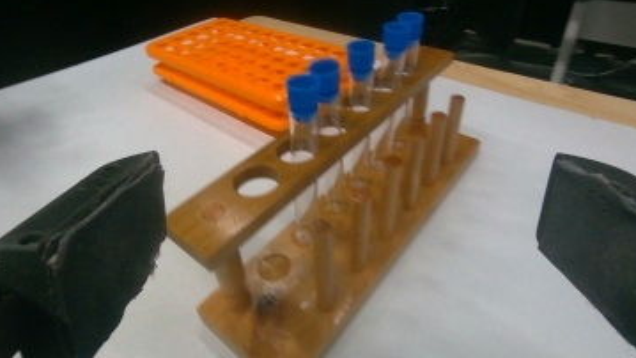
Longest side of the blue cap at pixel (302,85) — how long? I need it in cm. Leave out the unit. 2.1
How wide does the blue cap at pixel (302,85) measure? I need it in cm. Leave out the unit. 1.4
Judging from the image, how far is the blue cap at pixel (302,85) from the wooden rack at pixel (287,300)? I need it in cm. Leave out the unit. 11.7
